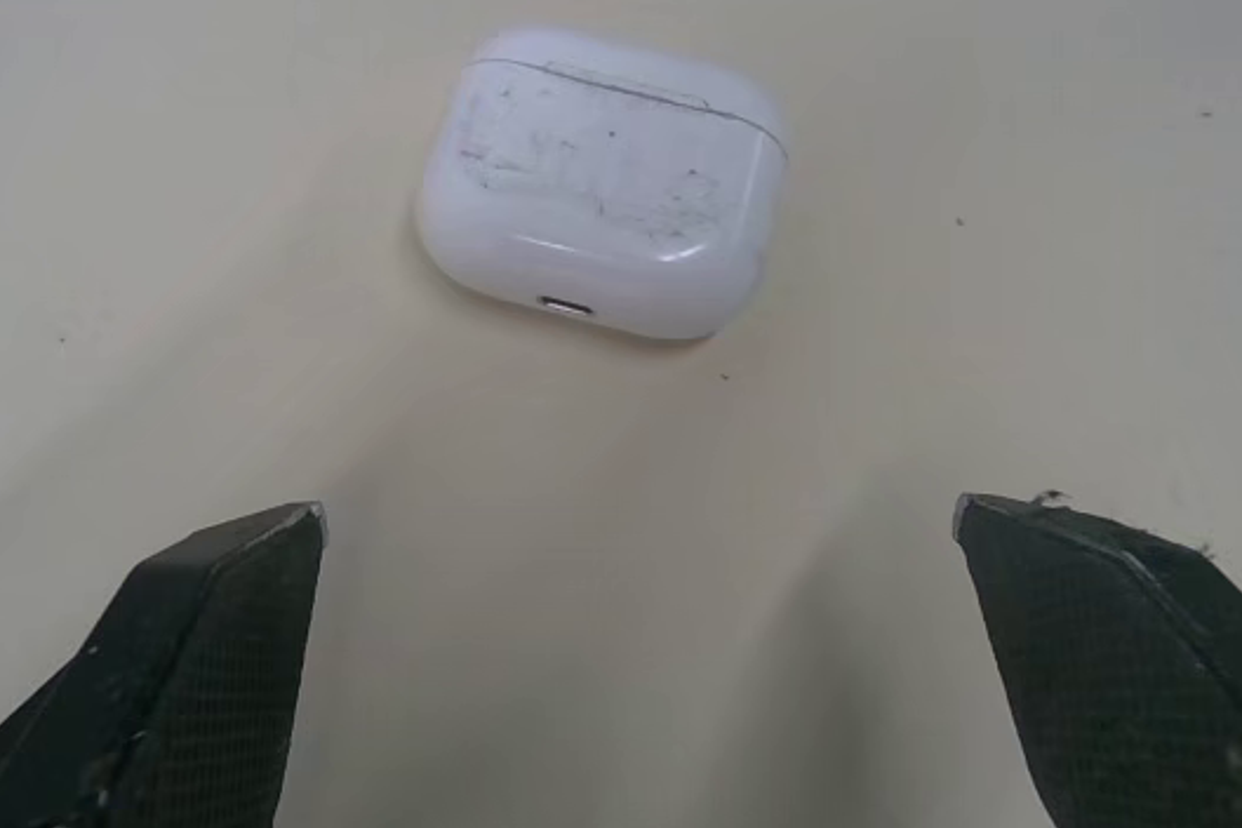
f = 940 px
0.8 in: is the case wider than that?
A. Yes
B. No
A

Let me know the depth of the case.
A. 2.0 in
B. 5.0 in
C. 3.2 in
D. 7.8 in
B

